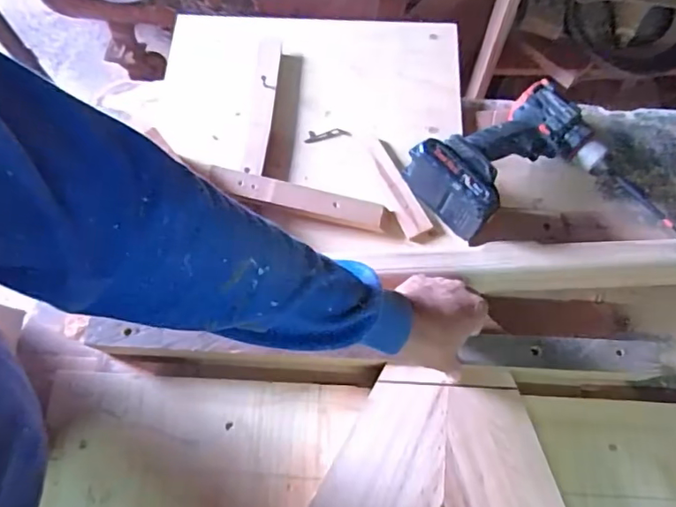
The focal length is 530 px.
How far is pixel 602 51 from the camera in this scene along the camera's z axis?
49.78 inches

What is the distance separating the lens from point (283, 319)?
0.40m

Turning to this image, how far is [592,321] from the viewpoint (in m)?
0.62

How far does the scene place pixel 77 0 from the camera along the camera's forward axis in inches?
48.99

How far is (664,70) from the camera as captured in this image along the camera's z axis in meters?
1.24

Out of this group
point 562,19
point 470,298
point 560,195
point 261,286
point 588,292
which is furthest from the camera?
point 562,19

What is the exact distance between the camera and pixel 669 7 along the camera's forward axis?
1192 mm

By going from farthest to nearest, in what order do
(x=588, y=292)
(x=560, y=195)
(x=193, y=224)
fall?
1. (x=560, y=195)
2. (x=588, y=292)
3. (x=193, y=224)

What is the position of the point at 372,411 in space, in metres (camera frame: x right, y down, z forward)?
(0.035, 0.160, 0.541)

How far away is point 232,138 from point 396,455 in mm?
434

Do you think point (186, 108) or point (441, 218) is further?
point (186, 108)

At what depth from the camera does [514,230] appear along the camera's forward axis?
66.0 cm

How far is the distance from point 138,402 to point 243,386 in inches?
4.43

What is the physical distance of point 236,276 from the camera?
36.9cm

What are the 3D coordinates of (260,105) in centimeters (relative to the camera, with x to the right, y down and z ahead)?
(-10.3, -19.5, 70.3)

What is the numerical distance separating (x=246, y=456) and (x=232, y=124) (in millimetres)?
410

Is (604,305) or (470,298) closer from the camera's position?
(470,298)

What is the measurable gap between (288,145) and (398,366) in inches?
12.71

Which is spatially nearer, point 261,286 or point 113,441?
point 261,286

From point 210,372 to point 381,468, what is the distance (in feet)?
0.71

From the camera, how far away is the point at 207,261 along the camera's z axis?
356 mm

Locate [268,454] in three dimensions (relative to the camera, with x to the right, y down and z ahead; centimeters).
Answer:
(-7.3, 20.9, 55.4)

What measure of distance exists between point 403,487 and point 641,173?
1.586 feet
